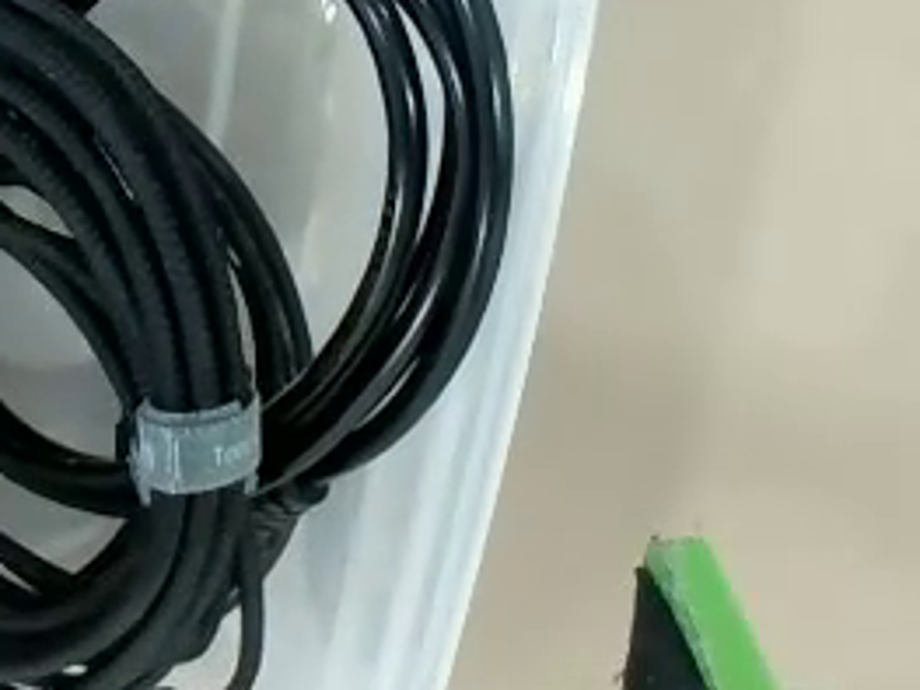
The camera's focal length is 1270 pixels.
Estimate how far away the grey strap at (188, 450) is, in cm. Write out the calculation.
Real size: about 2.2 cm
Opposite edges: (130, 452), (260, 448)
Size in the image = sqrt((260 - 130)^2 + (452 - 448)^2) = 130 px
Depth = focal length * real size / size in the image = 1270 * 2.2 / 130 = 21.5 cm
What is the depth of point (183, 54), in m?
0.275
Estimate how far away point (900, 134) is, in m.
0.298
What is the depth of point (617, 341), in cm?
30.7
